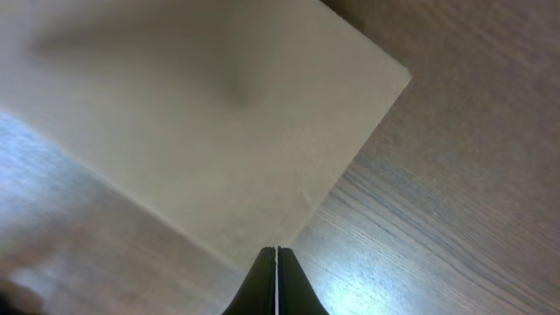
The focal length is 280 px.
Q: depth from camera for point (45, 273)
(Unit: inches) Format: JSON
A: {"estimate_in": 12.1}
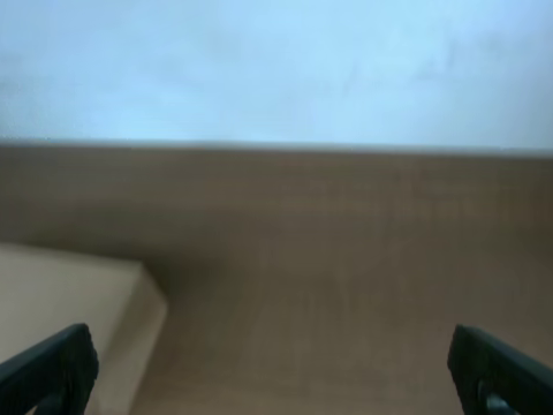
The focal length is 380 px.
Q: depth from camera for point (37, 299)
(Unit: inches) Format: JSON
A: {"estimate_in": 15.4}
